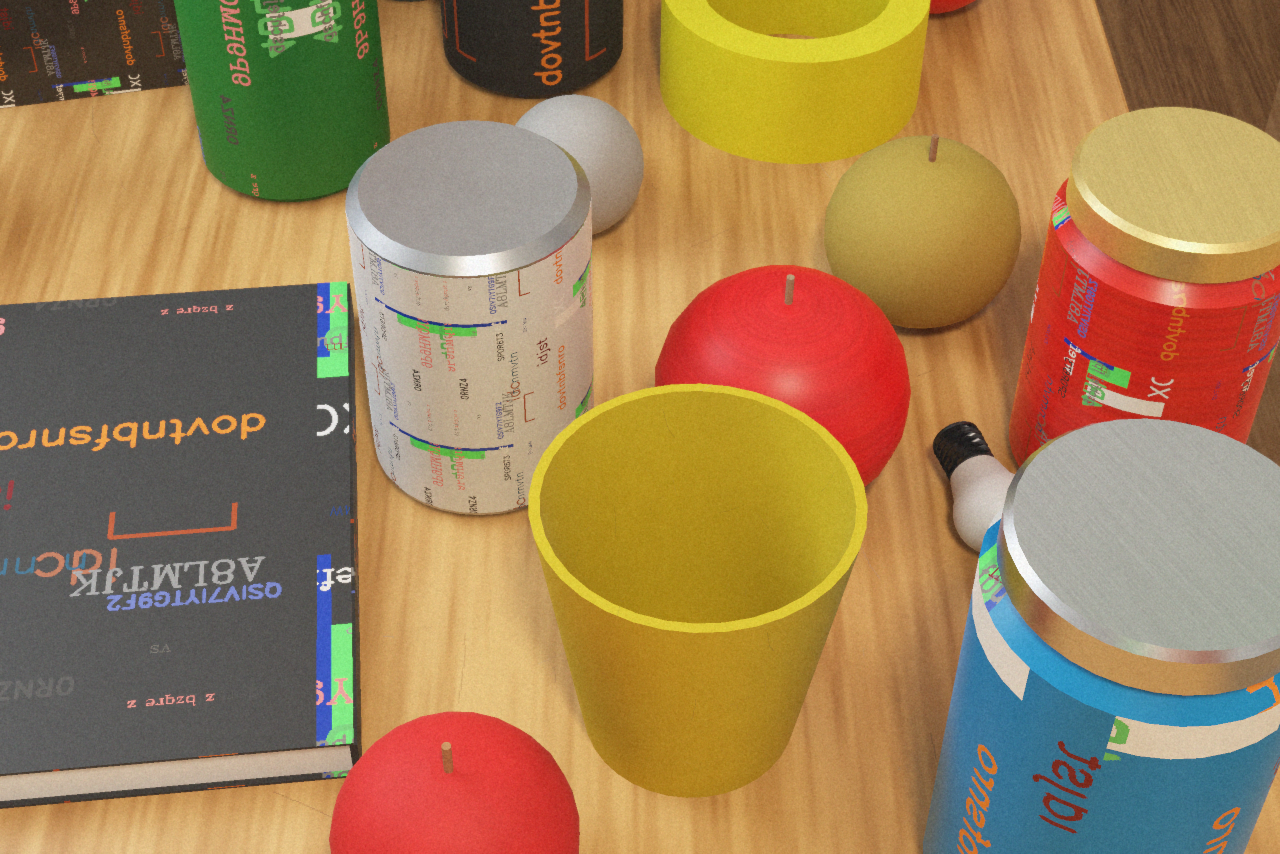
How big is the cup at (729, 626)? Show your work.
Actual size ≈ 11.4 cm
Edge pixels: (664, 386), (768, 768)
Size in the image = √((768 − 664)² + (768 − 386)²) = 396 px
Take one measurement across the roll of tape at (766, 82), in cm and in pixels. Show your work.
Actual size ≈ 10.4 cm
Edge pixels: (660, 82), (919, 82)
Size in the image = 919 − 660 = 259 px
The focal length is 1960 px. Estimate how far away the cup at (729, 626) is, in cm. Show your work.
Distance = focal length × actual size ÷ size in the image = 1960 × 11.4 ÷ 396 = 56.4 cm
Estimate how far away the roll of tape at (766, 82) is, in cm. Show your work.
Distance = focal length × actual size ÷ size in the image = 1960 × 10.4 ÷ 259 = 78.7 cm
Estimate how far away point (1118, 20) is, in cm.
254.5
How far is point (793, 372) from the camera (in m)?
0.59
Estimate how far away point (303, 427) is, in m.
0.65
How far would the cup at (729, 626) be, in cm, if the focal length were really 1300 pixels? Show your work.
Distance = focal length × actual size ÷ size in the image = 1300 × 11.4 ÷ 396 = 37.4 cm
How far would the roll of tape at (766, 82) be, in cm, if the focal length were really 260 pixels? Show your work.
Distance = focal length × actual size ÷ size in the image = 260 × 10.4 ÷ 259 = 10.4 cm
